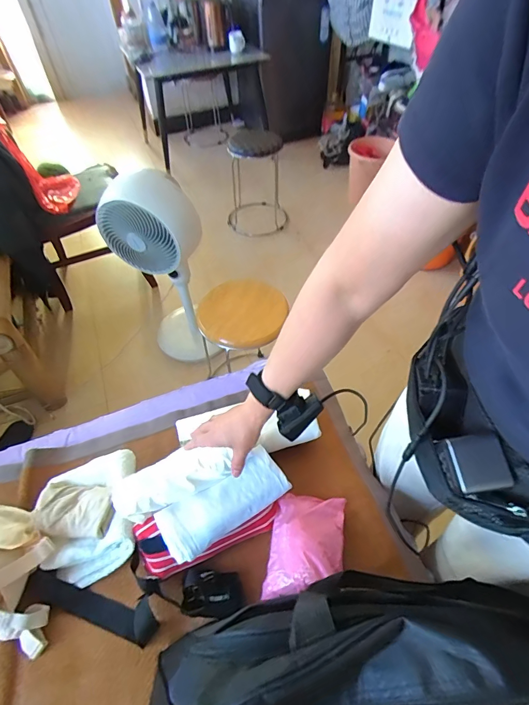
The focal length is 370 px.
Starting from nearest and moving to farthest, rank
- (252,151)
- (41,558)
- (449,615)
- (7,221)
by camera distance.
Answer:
(449,615)
(41,558)
(7,221)
(252,151)

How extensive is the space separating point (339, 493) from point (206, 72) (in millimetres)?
2639

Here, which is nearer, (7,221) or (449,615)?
(449,615)

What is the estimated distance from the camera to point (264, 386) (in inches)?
19.65

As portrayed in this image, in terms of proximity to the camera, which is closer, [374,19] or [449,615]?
[449,615]

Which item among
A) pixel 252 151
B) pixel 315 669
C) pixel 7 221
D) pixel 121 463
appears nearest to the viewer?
pixel 315 669

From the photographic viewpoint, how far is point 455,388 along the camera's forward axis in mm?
404

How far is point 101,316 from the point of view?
1928 millimetres

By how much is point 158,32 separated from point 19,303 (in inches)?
71.87

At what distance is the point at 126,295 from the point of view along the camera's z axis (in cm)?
194.2

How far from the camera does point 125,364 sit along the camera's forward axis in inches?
63.10

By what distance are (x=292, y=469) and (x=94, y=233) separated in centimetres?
136.9

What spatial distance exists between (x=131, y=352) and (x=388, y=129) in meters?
2.120

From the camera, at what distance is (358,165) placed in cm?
207.7

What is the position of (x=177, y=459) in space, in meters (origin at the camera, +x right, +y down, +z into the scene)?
(-0.150, 0.186, 0.650)

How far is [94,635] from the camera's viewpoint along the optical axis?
0.597 m

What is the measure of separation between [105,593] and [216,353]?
1.055 m

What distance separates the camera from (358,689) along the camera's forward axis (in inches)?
13.56

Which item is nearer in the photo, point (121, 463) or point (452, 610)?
point (452, 610)

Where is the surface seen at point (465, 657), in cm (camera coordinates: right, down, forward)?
(17.0, 25.8, 31.7)

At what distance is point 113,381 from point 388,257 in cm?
146.2

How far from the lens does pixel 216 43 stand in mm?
2292

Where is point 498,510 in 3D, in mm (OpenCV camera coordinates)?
(225, 151, 360)
